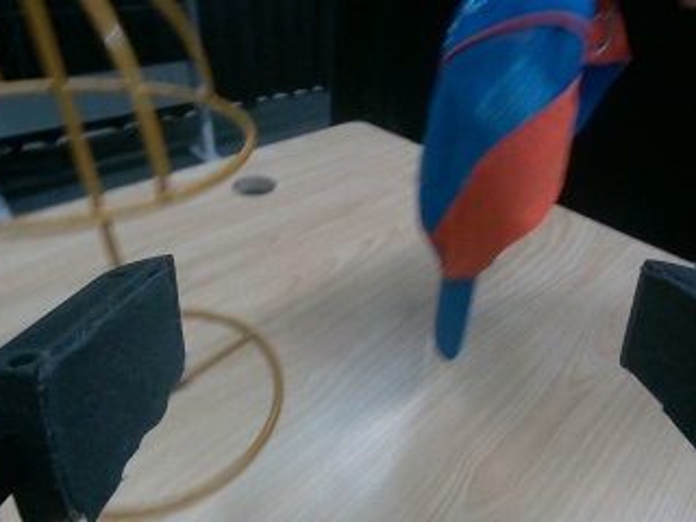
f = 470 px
Depth reading at the cap at [507, 153]? Roughly 18.2 cm
I'm trying to tell which is farther from the camera, the spot at pixel [14, 331] or the spot at pixel [181, 246]. The spot at pixel [181, 246]
What's nearer the camera in this picture, the spot at pixel [288, 481] or the spot at pixel [166, 129]? The spot at pixel [288, 481]
How far into the scene is the spot at pixel [388, 181], counting from the camera? Roughly 57.9 cm
Depth of the spot at pixel [570, 240] from the viewer? Roughly 48.9 cm
Along the viewing direction, how far away is the spot at pixel [296, 416]? Roughly 30.5 cm
